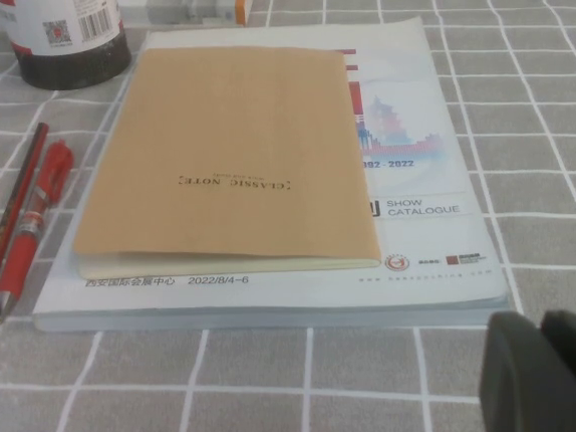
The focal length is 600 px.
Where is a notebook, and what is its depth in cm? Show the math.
Position in the image: (228, 162)
Opposite edges: (100, 164), (361, 155)
Size in the image = √((361 - 100)² + (164 - 155)²) = 261 px
Real size ≈ 14.5 cm
Depth = focal length × real size / size in the image = 600 × 14.5 / 261 = 33.3 cm
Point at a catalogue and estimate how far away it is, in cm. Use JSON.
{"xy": [417, 151], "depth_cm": 36.3}
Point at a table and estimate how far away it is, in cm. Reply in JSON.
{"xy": [288, 423], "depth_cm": 24.3}
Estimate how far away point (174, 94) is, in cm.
38.4
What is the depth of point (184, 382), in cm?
25.9
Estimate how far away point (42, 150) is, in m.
0.39
